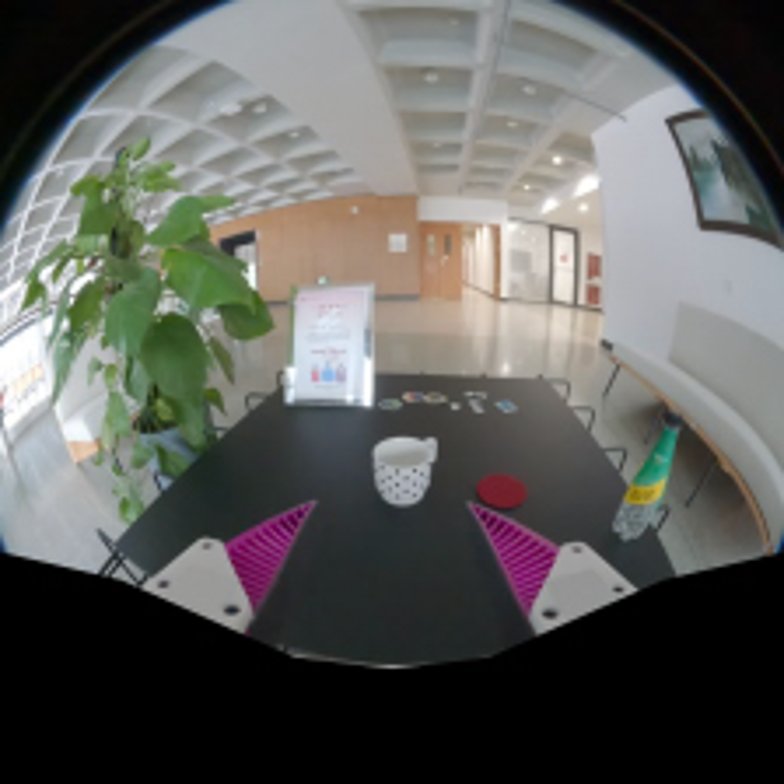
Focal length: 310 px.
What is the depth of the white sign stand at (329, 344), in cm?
85.5
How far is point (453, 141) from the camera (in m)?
3.51
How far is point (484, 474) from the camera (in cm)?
52.9
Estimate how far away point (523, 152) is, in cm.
363.5
